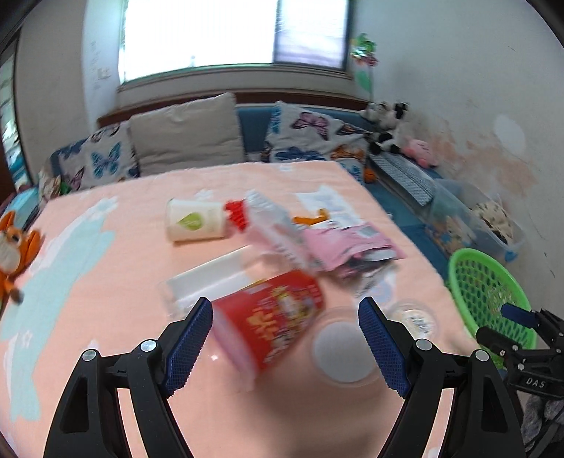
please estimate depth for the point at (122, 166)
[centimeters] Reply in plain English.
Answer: Somewhere near 98.4 cm.
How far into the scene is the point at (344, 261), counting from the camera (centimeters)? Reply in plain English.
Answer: 21.5 cm.
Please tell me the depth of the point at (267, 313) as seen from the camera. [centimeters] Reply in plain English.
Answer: It's roughly 17.2 cm from the lens.
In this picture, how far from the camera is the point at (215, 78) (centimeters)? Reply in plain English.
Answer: Estimated at 149.9 cm.
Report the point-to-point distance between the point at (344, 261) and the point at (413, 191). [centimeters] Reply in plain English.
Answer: approx 98.1 cm
